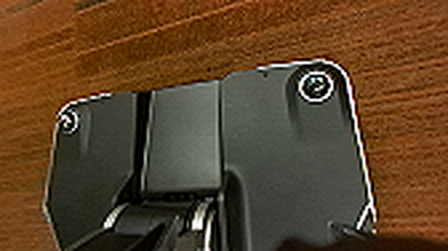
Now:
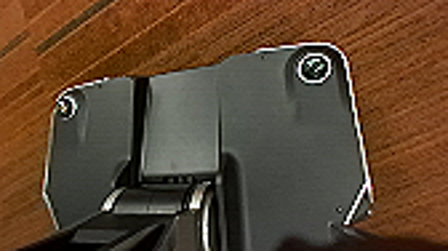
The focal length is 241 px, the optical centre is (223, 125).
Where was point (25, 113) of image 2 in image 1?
[49, 64]
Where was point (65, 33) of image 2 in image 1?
out of view
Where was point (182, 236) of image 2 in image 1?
out of view
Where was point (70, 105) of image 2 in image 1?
moved
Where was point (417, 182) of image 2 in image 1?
out of view
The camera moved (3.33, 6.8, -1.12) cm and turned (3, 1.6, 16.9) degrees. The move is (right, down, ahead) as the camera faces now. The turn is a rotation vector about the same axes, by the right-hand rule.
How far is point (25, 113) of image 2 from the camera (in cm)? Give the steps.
Same point in image 1: (49, 64)
Lens distortion: small
Corrected for the turn = (49, 64) rotated by (-3, -1.6, -16.9) degrees = (31, 131)
Disparity in y = 131 - 113 = 18 px
Pixels from centre = 131 - 125 = 6 px
Depth = (focal length * move down - pixels from centre * move ahead) / disparity = (241 * 6.8 - 6 * (-1.12)) / 18 = (1638.8 - (-6.72)) / 18 = 1645.52 / 18 = 91.4 cm
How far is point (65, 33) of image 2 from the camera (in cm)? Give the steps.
Same point in image 1: out of view, so can't triangulate
Depth ≈ 91.7 cm
